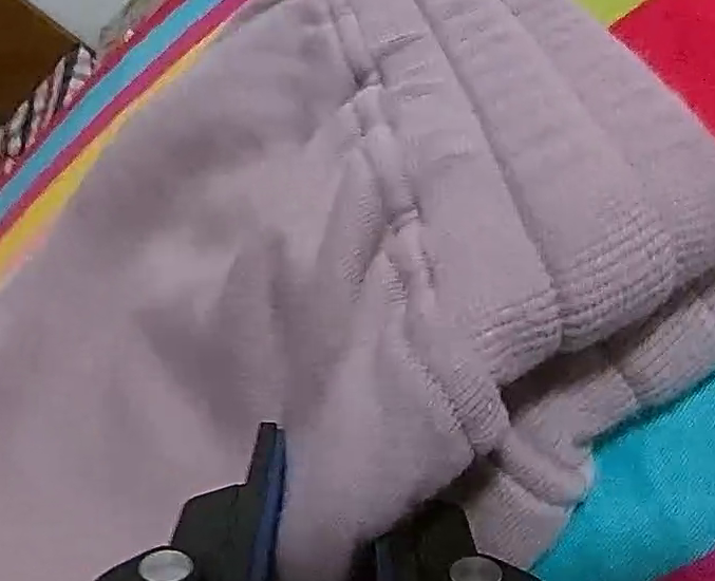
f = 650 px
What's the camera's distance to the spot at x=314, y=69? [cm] 16.0 cm
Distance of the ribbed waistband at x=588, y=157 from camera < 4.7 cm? No
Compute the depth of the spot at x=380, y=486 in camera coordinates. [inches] 3.5 in
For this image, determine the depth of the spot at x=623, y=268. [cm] 9.0 cm
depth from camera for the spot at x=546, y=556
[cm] 9.9 cm
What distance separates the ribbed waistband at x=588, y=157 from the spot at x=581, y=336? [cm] 2.8 cm
